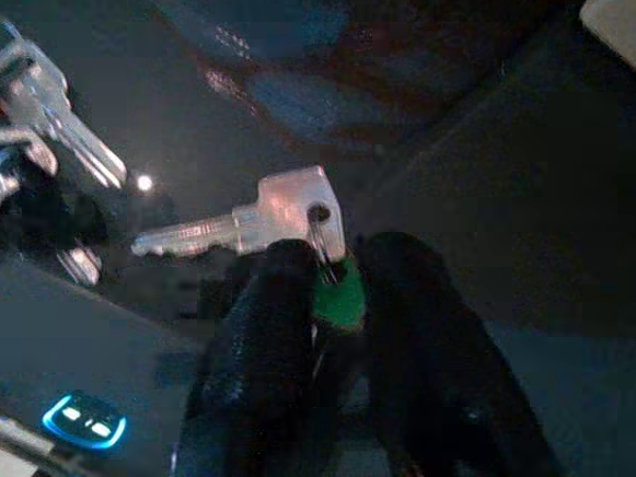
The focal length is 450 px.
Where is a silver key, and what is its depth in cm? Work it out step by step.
Pixel: (35, 102)
Opposite edges: (2, 50), (101, 182)
Size in pixels = sqrt((101 - 2)^2 + (182 - 50)^2) = 165 px
Physical size ≈ 4.4 cm
Depth = focal length * physical size / size in pixels = 450 * 4.4 / 165 = 12.0 cm
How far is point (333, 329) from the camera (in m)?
0.11
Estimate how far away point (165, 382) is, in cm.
11.1
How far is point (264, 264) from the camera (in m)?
0.10
